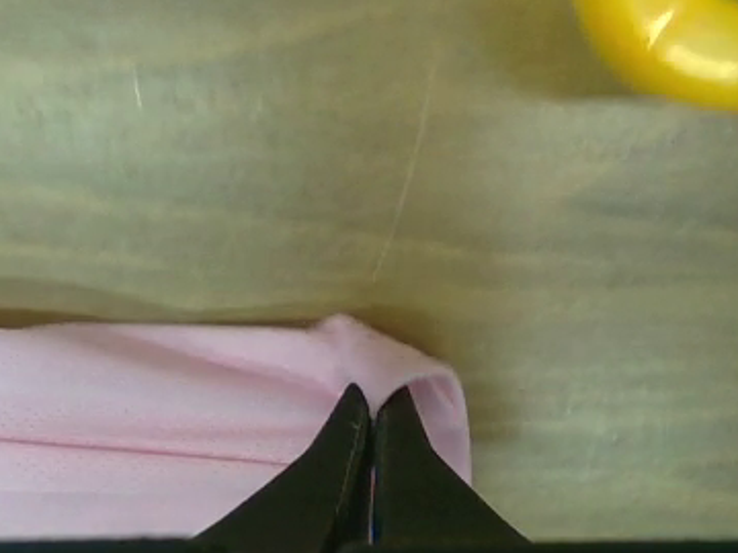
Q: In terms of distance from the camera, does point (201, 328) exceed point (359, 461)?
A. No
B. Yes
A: B
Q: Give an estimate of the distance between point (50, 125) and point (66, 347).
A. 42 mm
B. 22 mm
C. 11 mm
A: A
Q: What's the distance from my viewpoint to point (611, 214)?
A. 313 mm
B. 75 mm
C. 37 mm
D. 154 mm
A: D
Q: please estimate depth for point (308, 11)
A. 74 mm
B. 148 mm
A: B
